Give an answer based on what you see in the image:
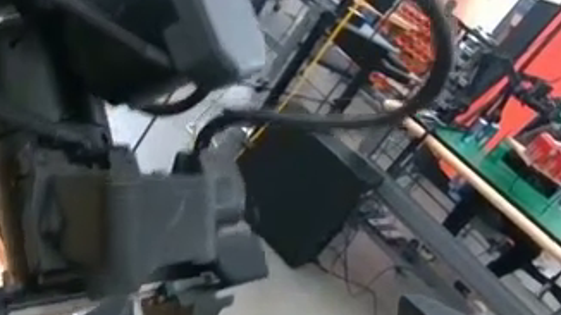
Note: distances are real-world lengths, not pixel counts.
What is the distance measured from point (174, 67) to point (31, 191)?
0.075 meters

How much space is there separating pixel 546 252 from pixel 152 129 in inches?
79.12

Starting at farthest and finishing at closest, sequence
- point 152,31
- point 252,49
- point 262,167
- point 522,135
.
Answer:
point 522,135 > point 262,167 > point 252,49 > point 152,31

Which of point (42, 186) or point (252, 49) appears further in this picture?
point (252, 49)

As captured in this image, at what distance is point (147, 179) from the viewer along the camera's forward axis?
0.188 metres

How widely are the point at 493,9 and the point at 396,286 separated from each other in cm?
195.4

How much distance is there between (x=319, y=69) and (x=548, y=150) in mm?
1745

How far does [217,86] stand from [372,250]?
3.058 meters

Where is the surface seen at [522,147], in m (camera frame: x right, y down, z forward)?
(1.134, -0.039, 2.799)

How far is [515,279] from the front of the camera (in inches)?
113.56

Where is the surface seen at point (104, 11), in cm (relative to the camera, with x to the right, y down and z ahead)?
(-7.0, -5.7, 22.0)

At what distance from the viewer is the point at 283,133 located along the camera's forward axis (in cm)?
258.5

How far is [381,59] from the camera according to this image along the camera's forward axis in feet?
10.241

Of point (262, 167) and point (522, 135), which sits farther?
point (522, 135)

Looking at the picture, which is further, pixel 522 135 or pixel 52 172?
pixel 522 135

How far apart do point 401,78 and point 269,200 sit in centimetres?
116.2

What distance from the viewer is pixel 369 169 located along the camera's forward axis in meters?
2.652

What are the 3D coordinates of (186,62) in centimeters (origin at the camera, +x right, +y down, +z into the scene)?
(-3.6, -3.6, 21.6)

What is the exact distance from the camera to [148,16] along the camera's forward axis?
0.215 m

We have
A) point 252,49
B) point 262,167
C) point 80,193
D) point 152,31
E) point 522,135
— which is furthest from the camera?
point 522,135

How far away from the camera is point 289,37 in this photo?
4146 mm

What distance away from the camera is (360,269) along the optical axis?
119.43 inches

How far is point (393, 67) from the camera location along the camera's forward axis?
10.449 ft
